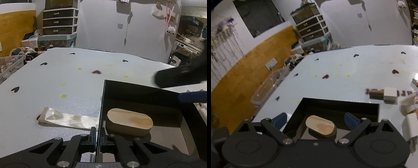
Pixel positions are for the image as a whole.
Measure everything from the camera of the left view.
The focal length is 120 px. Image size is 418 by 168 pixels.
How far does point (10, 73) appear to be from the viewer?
410 mm

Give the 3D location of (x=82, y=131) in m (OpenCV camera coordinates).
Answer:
(-0.037, 0.084, 0.197)

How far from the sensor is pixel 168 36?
1.17 metres

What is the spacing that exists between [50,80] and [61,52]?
0.955ft

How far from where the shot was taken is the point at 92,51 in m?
0.61

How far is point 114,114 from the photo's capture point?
0.21 meters

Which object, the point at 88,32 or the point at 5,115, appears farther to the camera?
the point at 88,32

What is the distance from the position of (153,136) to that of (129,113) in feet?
0.23

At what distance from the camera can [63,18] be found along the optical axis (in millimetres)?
984

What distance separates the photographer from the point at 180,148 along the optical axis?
17.9cm

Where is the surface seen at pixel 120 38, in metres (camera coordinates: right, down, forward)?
(0.201, -0.520, 1.276)

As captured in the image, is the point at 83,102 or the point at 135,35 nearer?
the point at 83,102

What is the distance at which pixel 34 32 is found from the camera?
1145mm

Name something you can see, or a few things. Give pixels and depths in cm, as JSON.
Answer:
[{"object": "black open box", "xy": [149, 89], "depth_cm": 22.8}, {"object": "oval wooden lid", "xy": [129, 122], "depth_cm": 19.6}]

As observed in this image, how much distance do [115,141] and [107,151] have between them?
0.038 ft

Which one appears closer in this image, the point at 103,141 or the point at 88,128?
the point at 103,141

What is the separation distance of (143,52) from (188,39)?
208.8cm

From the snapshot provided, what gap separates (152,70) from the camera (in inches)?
19.90
